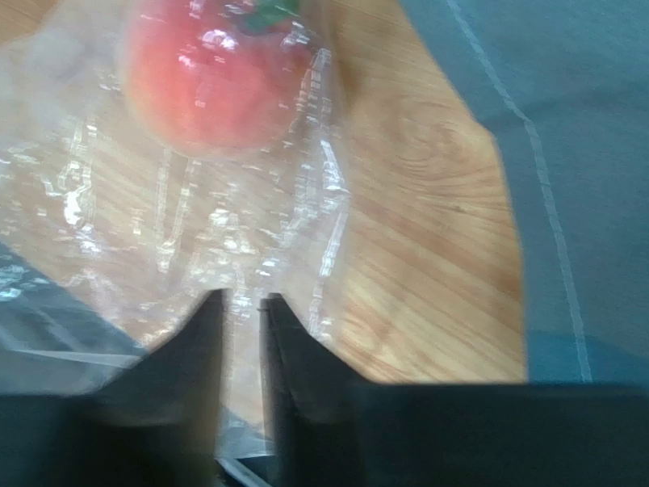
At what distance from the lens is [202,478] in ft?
0.256

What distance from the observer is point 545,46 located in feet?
0.380

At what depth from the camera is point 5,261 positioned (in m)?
0.297

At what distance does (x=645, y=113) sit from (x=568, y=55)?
0.063 feet

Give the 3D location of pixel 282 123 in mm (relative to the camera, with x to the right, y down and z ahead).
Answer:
(-17, -45, 198)

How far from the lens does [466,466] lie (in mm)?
33

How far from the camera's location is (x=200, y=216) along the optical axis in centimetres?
25.7

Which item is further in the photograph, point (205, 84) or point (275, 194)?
point (275, 194)

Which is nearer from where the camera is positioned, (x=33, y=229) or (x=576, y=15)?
(x=576, y=15)

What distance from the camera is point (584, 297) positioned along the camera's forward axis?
0.458ft

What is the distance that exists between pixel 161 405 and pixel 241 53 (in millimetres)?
143

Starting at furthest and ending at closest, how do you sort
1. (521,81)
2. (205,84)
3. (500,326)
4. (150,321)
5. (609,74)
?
(150,321) → (500,326) → (205,84) → (521,81) → (609,74)

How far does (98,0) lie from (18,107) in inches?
3.12

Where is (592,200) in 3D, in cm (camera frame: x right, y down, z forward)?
(5.8, -0.9, 12.5)

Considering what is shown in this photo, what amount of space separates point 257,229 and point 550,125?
0.484 ft

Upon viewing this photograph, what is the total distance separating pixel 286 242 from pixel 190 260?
0.179 ft

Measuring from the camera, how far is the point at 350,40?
22.3 cm

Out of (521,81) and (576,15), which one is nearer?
(576,15)

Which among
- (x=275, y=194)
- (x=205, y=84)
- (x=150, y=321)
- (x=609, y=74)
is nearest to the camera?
(x=609, y=74)

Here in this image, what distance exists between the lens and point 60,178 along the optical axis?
0.909ft

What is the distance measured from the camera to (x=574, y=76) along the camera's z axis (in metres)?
0.113

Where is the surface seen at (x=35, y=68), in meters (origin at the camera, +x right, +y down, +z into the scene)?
(-0.164, -0.100, 0.274)

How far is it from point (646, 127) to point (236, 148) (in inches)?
5.16
